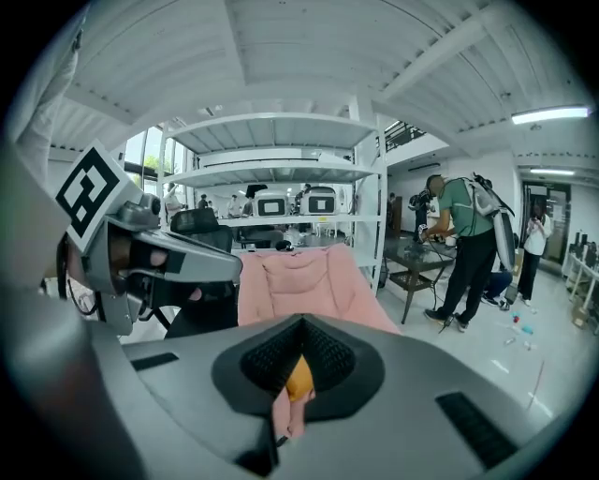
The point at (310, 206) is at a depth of 128.2 cm.
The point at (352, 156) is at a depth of 168.5 cm.
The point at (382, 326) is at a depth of 53.7 cm.
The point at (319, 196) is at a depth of 127.0 cm.
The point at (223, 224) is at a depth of 103.6 cm.
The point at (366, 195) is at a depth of 166.5 cm.
